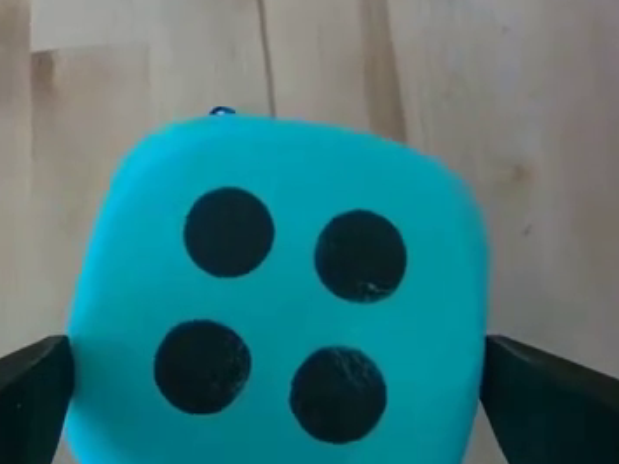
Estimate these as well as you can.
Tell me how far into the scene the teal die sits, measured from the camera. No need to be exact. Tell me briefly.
Around 0.10 m.
